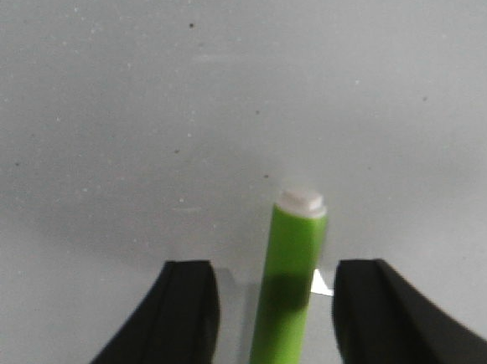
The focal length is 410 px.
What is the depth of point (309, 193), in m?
0.13
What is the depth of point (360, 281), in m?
0.10
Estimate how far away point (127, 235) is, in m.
0.13
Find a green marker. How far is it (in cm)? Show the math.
Pixel: (298, 213)
Endpoints: (260, 288), (308, 295)
Size in pixels = sqrt((308 - 260)^2 + (295 - 288)^2) = 49 px
True size ≈ 1.5 cm
Depth = focal length * true size / size in pixels = 410 * 1.5 / 49 = 12.6 cm
